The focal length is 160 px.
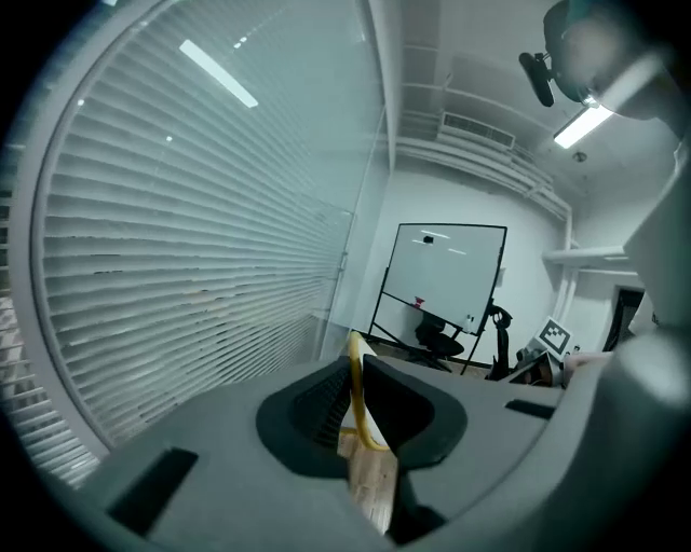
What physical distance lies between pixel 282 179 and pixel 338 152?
0.372 m

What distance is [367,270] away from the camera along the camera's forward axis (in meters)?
2.403

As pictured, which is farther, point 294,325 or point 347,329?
point 347,329

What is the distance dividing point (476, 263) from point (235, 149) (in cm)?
165.0

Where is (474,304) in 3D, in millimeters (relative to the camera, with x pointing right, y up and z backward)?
(1063, -206, -1169)

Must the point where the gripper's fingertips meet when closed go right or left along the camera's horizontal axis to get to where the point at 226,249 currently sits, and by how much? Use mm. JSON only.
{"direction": "left", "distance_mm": 274}

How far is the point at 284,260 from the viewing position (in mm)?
523

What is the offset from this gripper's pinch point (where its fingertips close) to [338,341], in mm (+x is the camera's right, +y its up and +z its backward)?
(-108, -623, -1631)

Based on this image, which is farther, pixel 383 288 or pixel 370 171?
pixel 383 288

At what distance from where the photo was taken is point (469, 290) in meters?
1.230

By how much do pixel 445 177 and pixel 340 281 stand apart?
2.348 m

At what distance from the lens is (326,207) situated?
0.677 m

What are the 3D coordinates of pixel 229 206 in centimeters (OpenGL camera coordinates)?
(-24.6, 15.4, -28.2)

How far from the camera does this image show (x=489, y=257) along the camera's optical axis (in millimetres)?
1106

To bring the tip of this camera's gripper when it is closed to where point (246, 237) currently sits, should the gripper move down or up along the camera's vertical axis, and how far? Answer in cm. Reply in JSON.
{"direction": "up", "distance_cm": 15.6}

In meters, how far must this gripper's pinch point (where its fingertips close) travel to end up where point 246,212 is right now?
0.386

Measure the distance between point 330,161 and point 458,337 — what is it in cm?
270.3

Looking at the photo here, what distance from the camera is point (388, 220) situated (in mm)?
2272

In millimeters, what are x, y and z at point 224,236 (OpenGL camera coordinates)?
(-262, 93, -295)

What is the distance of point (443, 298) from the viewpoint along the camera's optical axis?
143.1cm

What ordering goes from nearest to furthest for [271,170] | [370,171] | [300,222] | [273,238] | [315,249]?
[271,170]
[273,238]
[300,222]
[315,249]
[370,171]

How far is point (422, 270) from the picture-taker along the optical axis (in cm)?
167.2

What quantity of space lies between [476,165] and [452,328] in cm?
232.0

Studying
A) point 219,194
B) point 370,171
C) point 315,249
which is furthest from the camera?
point 370,171

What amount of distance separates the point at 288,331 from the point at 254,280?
34.7cm

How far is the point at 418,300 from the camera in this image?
1.666m

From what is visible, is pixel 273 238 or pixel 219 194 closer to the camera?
pixel 219 194
